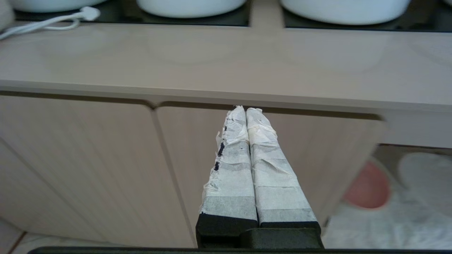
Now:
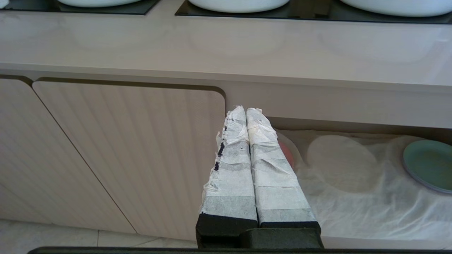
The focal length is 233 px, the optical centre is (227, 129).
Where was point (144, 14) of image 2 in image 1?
[251, 28]
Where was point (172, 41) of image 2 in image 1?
[307, 61]
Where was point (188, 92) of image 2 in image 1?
[348, 122]
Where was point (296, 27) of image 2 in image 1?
[433, 43]
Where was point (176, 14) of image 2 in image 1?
[286, 28]
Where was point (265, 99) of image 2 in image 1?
[435, 130]
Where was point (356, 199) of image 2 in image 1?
out of view
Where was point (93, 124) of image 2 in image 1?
[211, 152]
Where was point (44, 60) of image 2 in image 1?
[181, 85]
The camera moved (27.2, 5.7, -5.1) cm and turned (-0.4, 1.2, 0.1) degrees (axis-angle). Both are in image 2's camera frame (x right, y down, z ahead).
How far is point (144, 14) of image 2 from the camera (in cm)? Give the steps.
Match in image 1: (251, 28)
Lens distortion: small
Without the rotation = (251, 28) rotated by (0.4, -1.2, -0.1) degrees = (246, 26)
Parallax in x = 246 - 144 = 102 px
Pixels from centre = 246 - 227 = 19 px
Depth = (focal length * move right - pixels from centre * move ahead) / parallax = (233 * 27.2 - 19 * (-5.1)) / 102 = (6337.6 - (-96.9)) / 102 = 6434.5 / 102 = 63.1 cm
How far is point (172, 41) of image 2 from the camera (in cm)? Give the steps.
Match in image 1: (307, 61)
Lens distortion: small
Without the rotation = (307, 61) rotated by (0.4, -1.2, -0.1) degrees = (302, 60)
Parallax in x = 302 - 172 = 130 px
Pixels from centre = 302 - 227 = 75 px
Depth = (focal length * move right - pixels from centre * move ahead) / parallax = (233 * 27.2 - 75 * (-5.1)) / 130 = (6337.6 - (-382.5)) / 130 = 6720.1 / 130 = 51.7 cm
